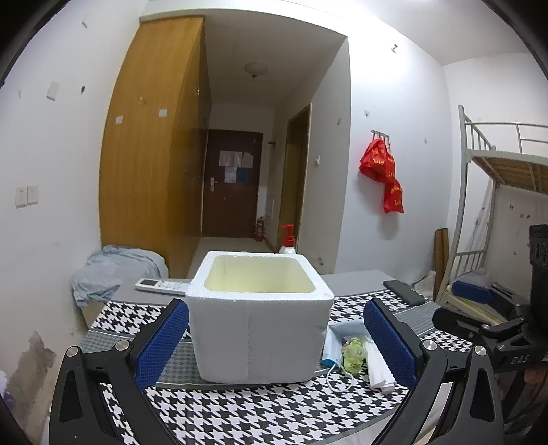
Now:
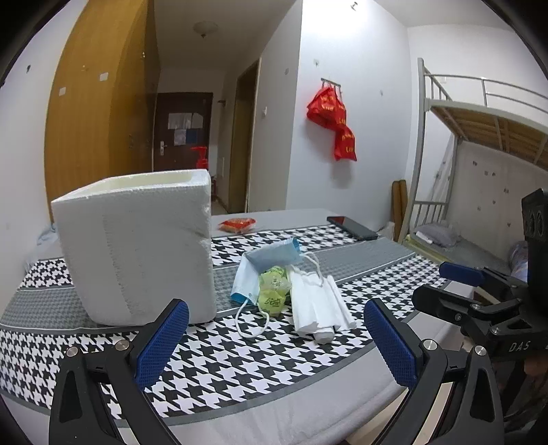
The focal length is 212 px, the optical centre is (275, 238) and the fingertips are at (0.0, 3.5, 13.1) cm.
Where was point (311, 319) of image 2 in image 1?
[381, 378]
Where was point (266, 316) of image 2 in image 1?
[350, 377]
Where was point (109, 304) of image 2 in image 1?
[231, 370]
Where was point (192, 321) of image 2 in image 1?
[295, 381]
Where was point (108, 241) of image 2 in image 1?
[247, 332]
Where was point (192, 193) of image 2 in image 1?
[325, 304]
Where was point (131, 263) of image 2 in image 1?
[263, 346]
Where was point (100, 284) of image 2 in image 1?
[227, 358]
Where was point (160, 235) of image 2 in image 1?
[294, 330]
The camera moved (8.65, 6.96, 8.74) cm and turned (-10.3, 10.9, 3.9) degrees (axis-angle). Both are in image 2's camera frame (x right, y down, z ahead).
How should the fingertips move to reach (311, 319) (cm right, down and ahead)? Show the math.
In image 1: (381, 378)
Lens distortion: too large to triangulate
Estimated depth ≈ 22.2 cm
Right of the camera ≈ 4.0 cm
Down from the camera ≈ 9.1 cm
Offset = (right, down, depth) - fingertips = (4.0, 9.1, 22.2) - (0.0, 3.5, 13.1) = (4.0, 5.6, 9.1) cm
Between the fingers? no
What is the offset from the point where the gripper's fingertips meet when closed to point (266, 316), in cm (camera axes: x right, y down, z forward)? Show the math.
In image 1: (350, 377)
Lens distortion: too large to triangulate
Estimated depth ≈ 23.3 cm
Right of the camera ≈ -1.1 cm
Down from the camera ≈ 9.1 cm
Offset = (right, down, depth) - fingertips = (-1.1, 9.1, 23.3) - (0.0, 3.5, 13.1) = (-1.1, 5.6, 10.2) cm
Between the fingers? no
